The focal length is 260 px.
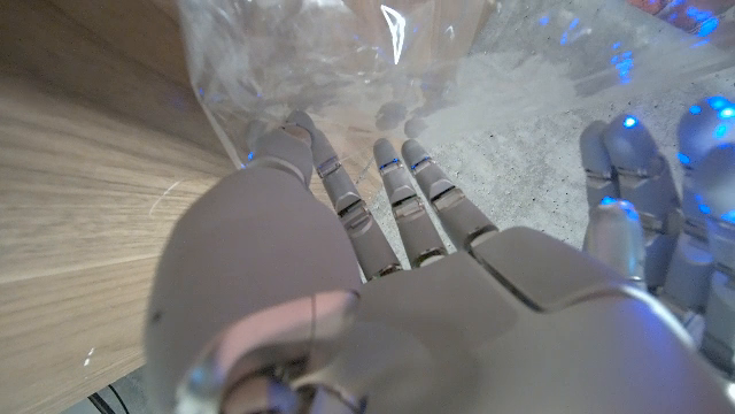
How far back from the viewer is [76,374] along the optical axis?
14.5 centimetres

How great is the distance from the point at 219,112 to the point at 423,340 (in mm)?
119

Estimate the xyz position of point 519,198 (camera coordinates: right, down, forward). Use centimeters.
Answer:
(36.2, -3.1, 58.8)

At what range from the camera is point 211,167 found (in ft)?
0.45

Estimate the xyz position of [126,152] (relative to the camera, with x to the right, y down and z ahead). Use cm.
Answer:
(-9.1, -2.2, 9.8)

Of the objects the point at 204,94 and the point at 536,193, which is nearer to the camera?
the point at 204,94

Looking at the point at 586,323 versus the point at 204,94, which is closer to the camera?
the point at 586,323

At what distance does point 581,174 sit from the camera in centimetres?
56.3

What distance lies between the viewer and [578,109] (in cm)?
56.1

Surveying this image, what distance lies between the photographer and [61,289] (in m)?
0.11

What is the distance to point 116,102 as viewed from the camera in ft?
0.29

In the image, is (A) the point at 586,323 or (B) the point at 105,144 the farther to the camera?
(B) the point at 105,144

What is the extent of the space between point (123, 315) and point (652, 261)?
11.75 inches

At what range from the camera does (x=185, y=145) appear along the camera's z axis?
4.63 inches

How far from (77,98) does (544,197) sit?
2.319 ft

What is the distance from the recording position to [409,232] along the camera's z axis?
113mm

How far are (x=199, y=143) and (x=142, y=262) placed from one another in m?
0.07
